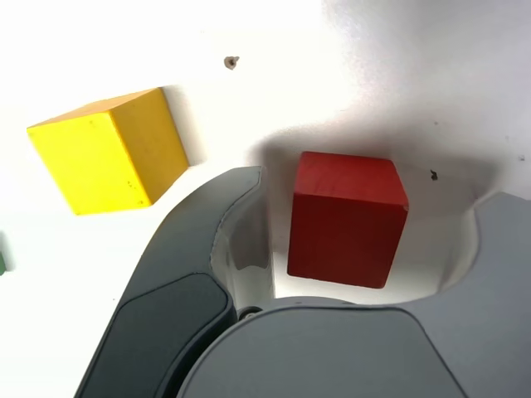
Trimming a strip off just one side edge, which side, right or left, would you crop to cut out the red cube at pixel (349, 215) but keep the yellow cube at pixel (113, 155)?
right
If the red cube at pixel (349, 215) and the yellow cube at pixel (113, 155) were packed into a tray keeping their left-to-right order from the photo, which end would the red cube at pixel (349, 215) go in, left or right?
right
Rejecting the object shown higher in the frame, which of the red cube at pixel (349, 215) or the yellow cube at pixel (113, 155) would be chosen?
the red cube
